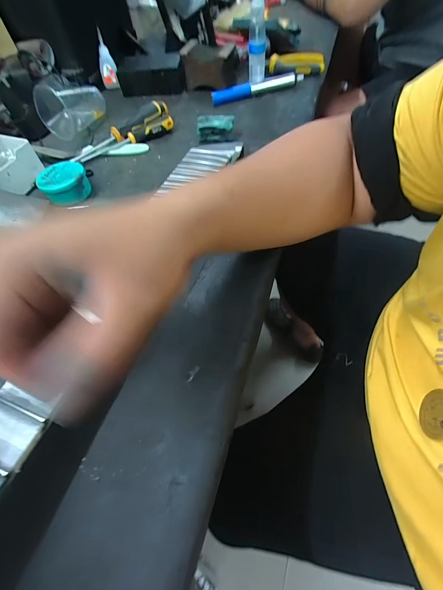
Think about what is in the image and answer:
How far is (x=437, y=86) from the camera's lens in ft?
0.691

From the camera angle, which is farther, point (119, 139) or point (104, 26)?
point (104, 26)

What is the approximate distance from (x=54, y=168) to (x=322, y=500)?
0.651m

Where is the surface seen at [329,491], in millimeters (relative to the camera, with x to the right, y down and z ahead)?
(180, 329, 441)

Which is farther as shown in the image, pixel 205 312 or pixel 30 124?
pixel 30 124

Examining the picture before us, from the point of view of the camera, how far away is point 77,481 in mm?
204

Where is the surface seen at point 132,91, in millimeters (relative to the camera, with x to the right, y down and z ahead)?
(-178, -408, 545)

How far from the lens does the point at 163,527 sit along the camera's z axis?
0.623 ft

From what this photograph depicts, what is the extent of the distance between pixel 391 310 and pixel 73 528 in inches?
15.23

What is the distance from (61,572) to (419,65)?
1.357 meters

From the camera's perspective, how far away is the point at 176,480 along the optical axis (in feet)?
0.654

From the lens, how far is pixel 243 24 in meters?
0.587

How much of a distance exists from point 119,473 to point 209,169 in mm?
340

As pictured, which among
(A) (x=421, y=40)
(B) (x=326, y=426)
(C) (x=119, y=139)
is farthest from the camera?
(A) (x=421, y=40)

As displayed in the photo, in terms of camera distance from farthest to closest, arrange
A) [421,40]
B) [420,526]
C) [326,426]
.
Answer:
[421,40] → [326,426] → [420,526]

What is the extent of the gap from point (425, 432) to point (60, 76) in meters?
0.773

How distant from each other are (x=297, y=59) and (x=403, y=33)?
1.980ft

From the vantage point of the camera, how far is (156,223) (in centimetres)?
14.8

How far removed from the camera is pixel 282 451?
49.5cm

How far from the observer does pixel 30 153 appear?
1.285 feet

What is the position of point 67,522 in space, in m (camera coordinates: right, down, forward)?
(-0.112, 0.166, 0.194)

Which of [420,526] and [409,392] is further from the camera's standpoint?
[409,392]

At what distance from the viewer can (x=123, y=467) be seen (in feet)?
0.673
